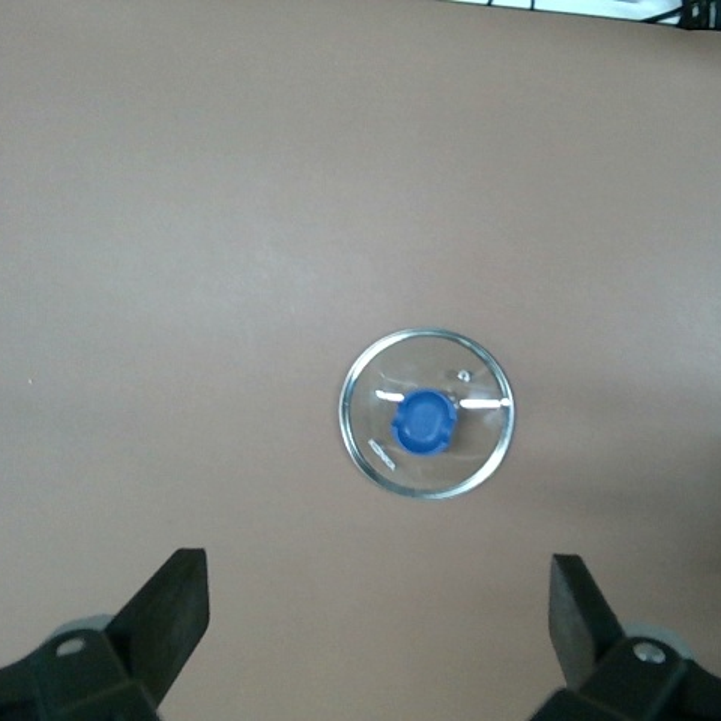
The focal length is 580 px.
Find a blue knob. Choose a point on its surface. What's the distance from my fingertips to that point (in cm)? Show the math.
Where the fingertips would meet: pixel (379, 587), depth ≈ 16.4 cm
Blue knob: pixel (427, 416), depth ≈ 52.9 cm
Forward = object depth − fingertip depth = 52.9 − 16.4 = 36.5 cm
Right of the fingertips ≈ 2.0 cm
Down from the fingertips ≈ -1.7 cm
Distance = √(forward² + right² + down²) = √(36.5² + 2.0² + (-1.7)²) = 36.6 cm
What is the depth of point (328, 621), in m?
0.599
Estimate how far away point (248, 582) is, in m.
0.600
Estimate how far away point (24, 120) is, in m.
0.584
